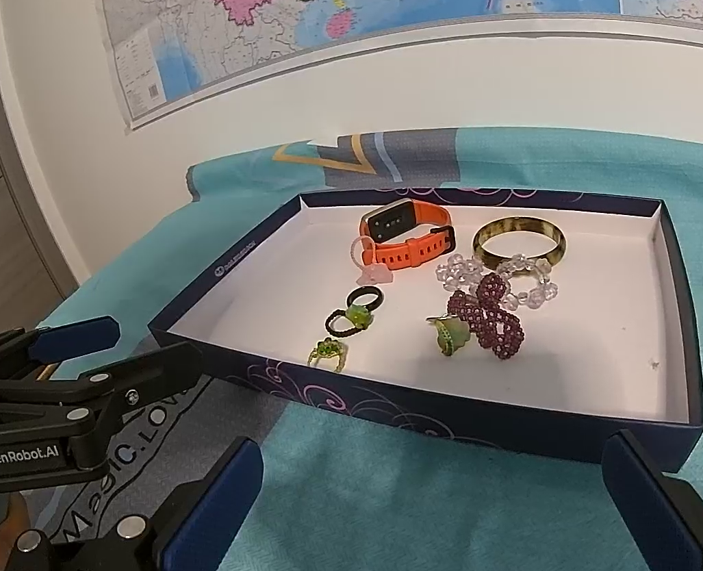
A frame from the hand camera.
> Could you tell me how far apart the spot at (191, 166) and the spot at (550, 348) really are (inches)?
25.1 inches
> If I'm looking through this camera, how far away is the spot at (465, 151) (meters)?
0.380 meters
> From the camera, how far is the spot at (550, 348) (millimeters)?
184 millimeters
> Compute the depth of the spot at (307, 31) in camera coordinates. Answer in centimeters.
41.4 centimeters
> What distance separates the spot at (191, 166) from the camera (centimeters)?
65.1 centimeters
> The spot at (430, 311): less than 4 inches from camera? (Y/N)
N
